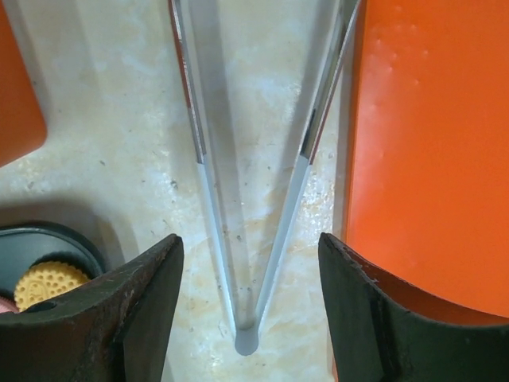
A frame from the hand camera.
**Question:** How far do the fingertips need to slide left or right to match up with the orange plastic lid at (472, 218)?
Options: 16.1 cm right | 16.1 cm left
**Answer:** 16.1 cm right

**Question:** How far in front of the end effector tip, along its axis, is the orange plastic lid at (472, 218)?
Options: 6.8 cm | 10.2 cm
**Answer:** 6.8 cm

